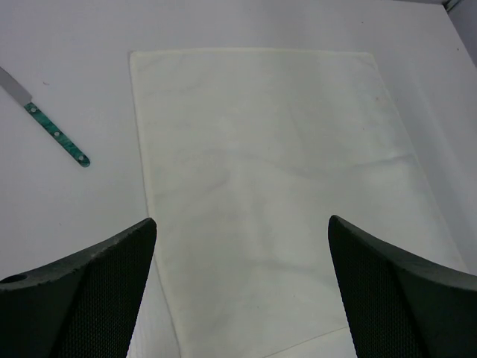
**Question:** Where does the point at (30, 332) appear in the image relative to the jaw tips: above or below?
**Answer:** Below

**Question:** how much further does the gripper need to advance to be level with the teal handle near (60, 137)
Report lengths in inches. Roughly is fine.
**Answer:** 8

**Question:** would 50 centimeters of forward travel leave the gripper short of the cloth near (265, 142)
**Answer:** Nope

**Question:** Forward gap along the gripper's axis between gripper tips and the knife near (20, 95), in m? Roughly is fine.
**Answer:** 0.25

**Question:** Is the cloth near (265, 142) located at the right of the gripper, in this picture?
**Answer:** Yep

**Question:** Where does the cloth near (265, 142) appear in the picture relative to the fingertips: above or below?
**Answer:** Above

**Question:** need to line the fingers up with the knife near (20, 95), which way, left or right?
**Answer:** left

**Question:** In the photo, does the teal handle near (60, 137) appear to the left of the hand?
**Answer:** Yep

